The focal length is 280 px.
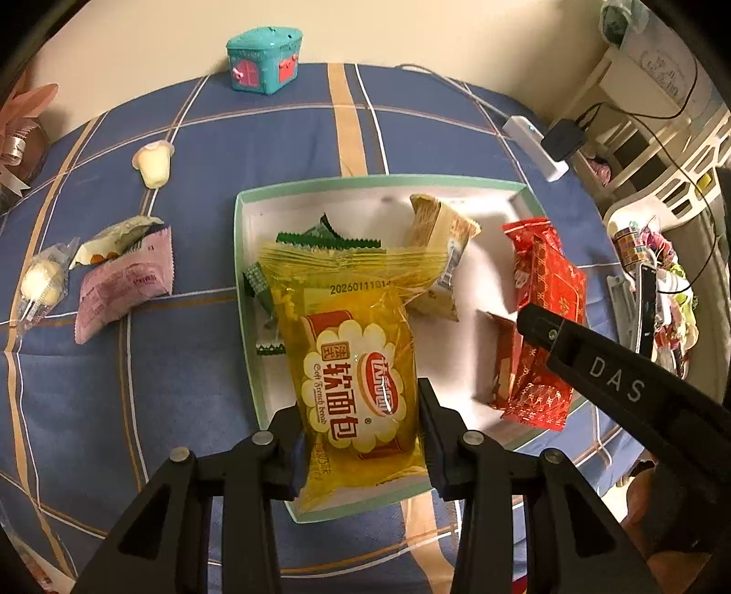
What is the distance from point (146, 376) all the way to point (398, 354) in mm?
192

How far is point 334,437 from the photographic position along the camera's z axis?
0.283 feet

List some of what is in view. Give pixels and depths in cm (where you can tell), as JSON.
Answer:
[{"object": "pink packet", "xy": [125, 283], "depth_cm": 14.7}, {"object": "white tray", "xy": [379, 187], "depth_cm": 22.3}, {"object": "small jelly cup", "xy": [153, 162], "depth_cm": 18.2}, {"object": "teal toy box", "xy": [265, 59]}, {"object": "counter", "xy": [274, 132], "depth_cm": 24.3}, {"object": "clear-wrapped sweet", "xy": [40, 283]}]

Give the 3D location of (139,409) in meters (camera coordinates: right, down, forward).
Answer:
(-0.171, 0.073, 0.153)

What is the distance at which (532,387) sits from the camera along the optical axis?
0.131 metres

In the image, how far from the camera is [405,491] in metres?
0.153

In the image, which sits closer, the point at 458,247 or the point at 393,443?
the point at 393,443

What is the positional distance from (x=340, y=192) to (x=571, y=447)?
335 millimetres

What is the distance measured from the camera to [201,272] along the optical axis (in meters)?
0.192

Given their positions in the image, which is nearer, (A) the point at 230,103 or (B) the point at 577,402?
(B) the point at 577,402

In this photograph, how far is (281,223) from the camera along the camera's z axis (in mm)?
212

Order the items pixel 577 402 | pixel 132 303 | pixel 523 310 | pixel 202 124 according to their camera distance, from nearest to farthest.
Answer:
pixel 523 310 < pixel 132 303 < pixel 577 402 < pixel 202 124

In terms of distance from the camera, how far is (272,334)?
0.183 m

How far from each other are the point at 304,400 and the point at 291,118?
306mm

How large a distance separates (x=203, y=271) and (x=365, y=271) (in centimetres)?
16.0

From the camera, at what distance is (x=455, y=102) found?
32.8cm

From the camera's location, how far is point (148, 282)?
0.157 metres

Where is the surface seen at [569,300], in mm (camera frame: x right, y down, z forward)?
(132, -8, 145)
